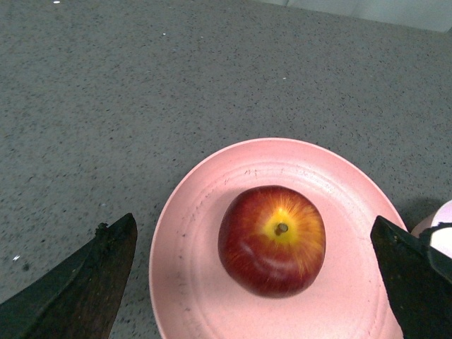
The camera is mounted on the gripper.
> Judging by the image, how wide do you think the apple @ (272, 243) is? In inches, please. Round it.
3 in.
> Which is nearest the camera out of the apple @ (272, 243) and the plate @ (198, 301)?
The apple.
